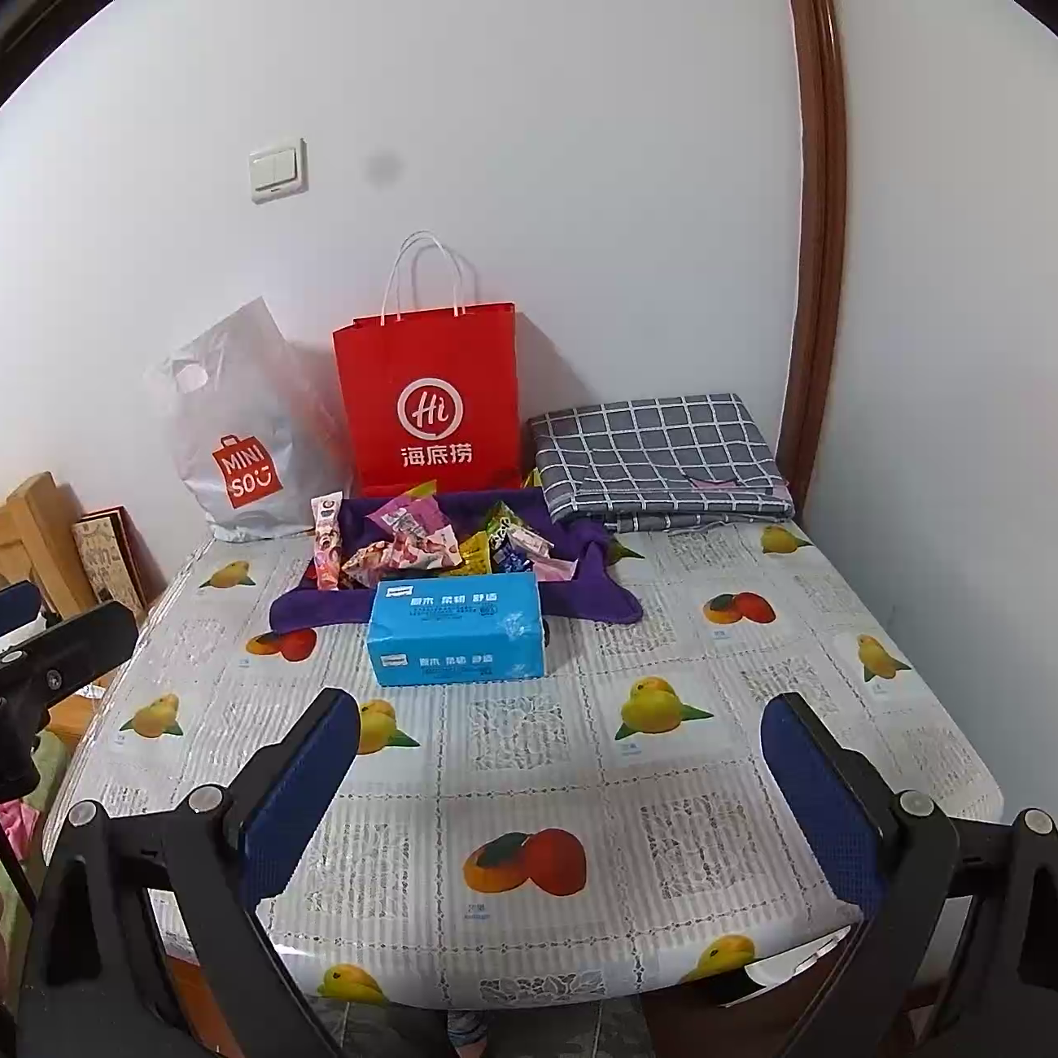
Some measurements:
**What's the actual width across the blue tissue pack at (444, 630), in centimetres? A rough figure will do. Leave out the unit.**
10

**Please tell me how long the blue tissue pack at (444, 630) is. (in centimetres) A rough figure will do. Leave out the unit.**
15

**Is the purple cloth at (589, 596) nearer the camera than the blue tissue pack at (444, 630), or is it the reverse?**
blue tissue pack

